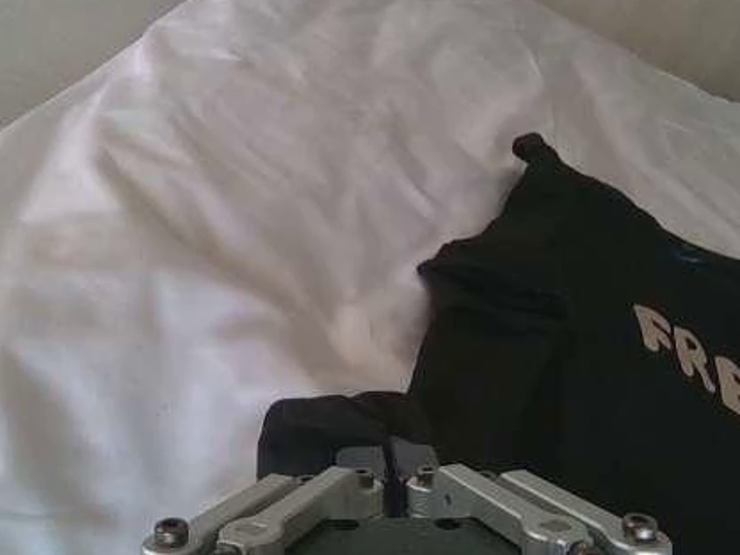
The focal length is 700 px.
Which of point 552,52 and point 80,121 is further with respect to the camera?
point 552,52

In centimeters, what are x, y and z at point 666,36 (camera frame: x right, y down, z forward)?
(136.0, -110.7, 329.7)

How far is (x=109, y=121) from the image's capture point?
458 mm

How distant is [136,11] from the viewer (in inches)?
42.77

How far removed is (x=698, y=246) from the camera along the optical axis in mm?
685

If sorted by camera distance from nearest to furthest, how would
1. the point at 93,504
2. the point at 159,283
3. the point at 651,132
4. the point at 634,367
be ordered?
the point at 93,504 < the point at 159,283 < the point at 634,367 < the point at 651,132

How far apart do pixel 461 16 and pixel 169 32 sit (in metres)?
0.496

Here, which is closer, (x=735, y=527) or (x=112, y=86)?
(x=735, y=527)

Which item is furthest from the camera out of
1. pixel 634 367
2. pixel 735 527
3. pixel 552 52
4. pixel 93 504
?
pixel 552 52

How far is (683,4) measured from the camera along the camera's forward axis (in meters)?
3.219

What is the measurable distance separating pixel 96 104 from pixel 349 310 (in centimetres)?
25.5

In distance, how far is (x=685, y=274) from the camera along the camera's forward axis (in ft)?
1.978

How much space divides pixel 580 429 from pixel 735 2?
347.4 centimetres

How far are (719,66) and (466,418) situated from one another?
11.747 feet

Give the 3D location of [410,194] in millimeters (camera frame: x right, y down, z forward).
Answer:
(29, -60, 520)

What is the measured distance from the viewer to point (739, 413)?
0.478m

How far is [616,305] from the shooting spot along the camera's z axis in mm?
498

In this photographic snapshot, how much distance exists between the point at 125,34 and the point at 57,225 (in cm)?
76.6

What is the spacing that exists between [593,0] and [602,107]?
2.592m

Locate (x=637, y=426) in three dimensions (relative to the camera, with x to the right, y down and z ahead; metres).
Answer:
(0.150, 0.084, 0.398)

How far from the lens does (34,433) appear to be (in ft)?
0.800

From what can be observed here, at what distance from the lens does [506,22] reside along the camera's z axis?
1.131 m

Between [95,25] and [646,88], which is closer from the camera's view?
[95,25]
